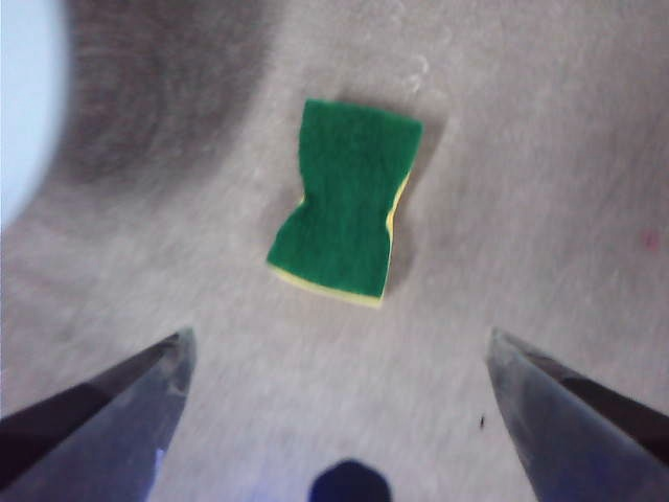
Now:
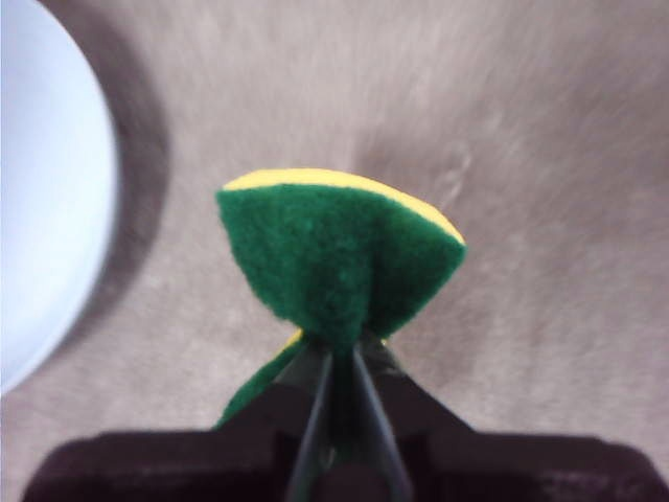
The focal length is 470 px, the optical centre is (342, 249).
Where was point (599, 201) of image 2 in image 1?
[515, 101]
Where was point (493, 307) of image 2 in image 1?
[436, 172]
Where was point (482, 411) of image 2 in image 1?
[422, 242]
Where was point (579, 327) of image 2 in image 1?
[494, 187]
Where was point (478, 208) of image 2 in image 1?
[431, 104]
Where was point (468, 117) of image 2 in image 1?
[430, 41]
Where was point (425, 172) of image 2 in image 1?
[397, 78]
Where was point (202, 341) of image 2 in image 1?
[235, 189]
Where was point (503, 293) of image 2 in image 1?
[443, 162]
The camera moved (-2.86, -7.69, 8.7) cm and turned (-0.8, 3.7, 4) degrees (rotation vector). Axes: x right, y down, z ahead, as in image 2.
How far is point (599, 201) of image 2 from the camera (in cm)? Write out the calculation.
Match in image 1: (515, 101)
Lens distortion: small
Corrected for the turn = (515, 101) rotated by (0.8, -3.7, -4) degrees = (471, 86)
Shift in x = 471 − 599 = -128 px
Pixels from centre = 471 − 342 = 129 px
Depth = (focal length × move right − pixels from centre × move ahead) / shift = (470 × (-2.86) − 129 × 8.7) / (-128) = (-1344.2 − 1122.3) / (-128) = -2466.5 / (-128) = 19.3 cm
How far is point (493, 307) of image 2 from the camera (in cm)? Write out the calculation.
Match in image 1: (436, 172)
Lens distortion: small
Corrected for the turn = (436, 172) rotated by (0.8, -3.7, -4) degrees = (399, 161)
Shift in y = 161 − 307 = -146 px
Pixels from centre = 161 − 249 = -88 px
Depth = (focal length × move down − pixels from centre × move ahead) / shift = (470 × (-7.69) − (-88) × 8.7) / (-146) = (-3614.3 − (-765.6)) / (-146) = -2848.7 / (-146) = 19.5 cm
